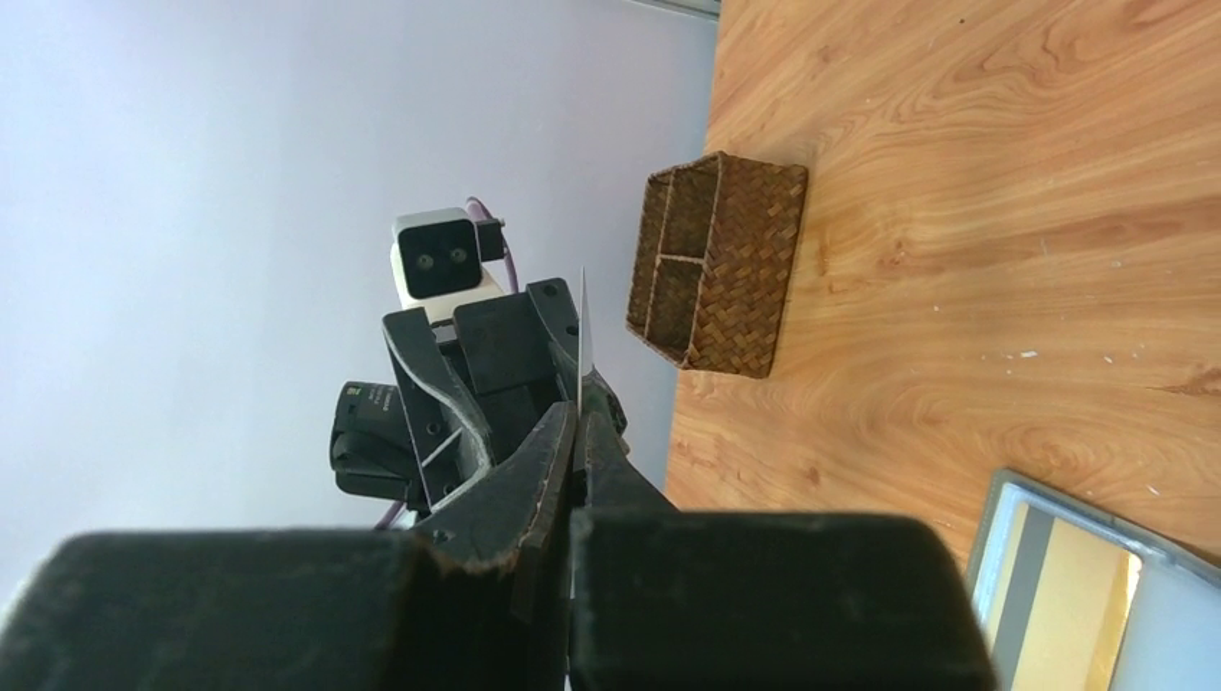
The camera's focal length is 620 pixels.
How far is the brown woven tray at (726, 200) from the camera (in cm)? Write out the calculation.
Real size ≈ 18.1 cm
Opposite edges: (696, 368), (731, 155)
Size in pixels = sqrt((731 - 696)^2 + (368 - 155)^2) = 216 px
Distance = focal length * real size / size in pixels = 620 * 18.1 / 216 = 52.0 cm
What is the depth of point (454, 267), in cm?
33.5
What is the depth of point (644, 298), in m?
0.77
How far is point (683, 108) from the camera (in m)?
0.85
